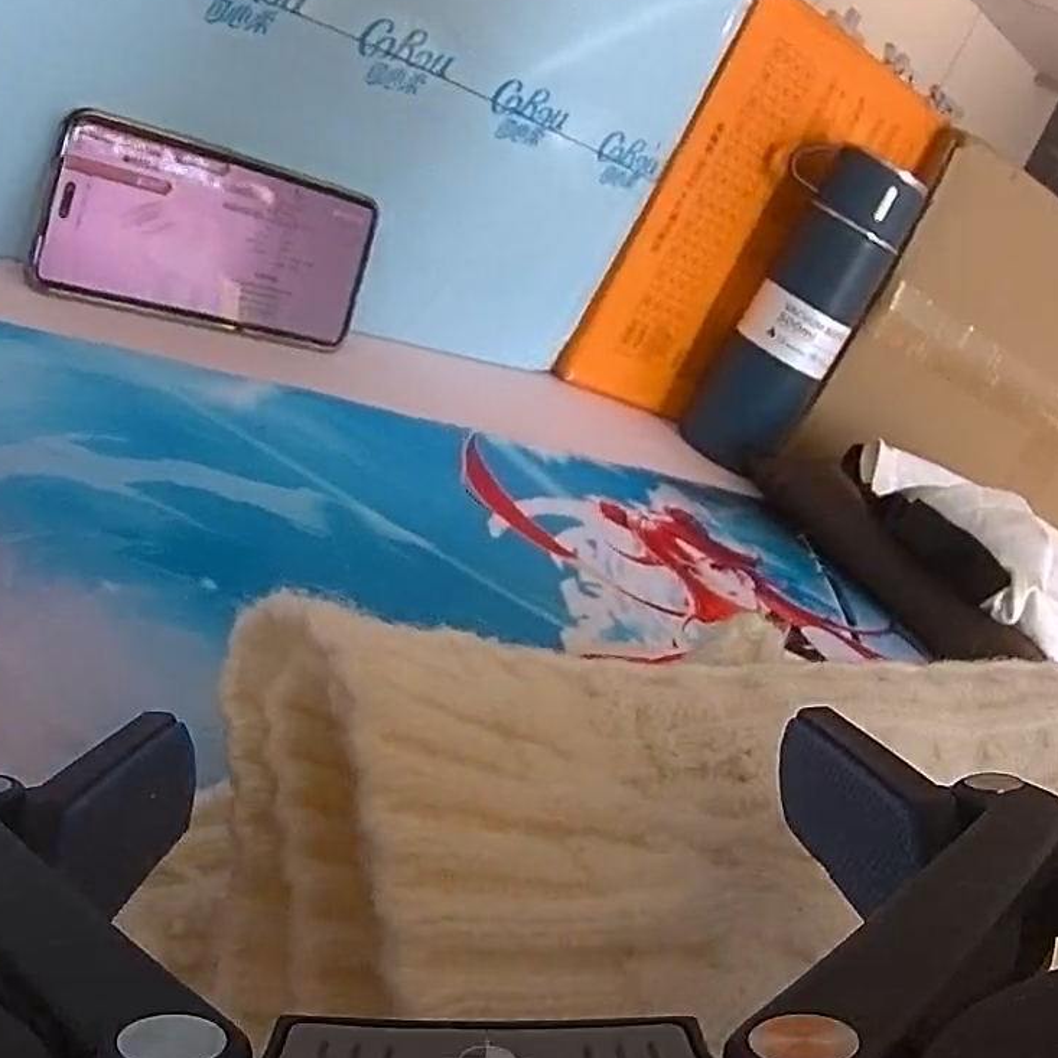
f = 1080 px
As the camera sees it, on which side, left or right, is the phone free to be touched without a sideways swipe also catching the dark blue flask?
left
If the camera moved only as far as the phone is away, would it still fall short of the dark blue flask?
yes
If the phone had been mistakenly moved to exactly where the dark blue flask is, which way would it need to go back in the image, right or left?
left
By the rule that equal-sized things look smaller with distance, which of two equal-sized objects at these positions would seem smallest, the dark blue flask or the phone?
the dark blue flask
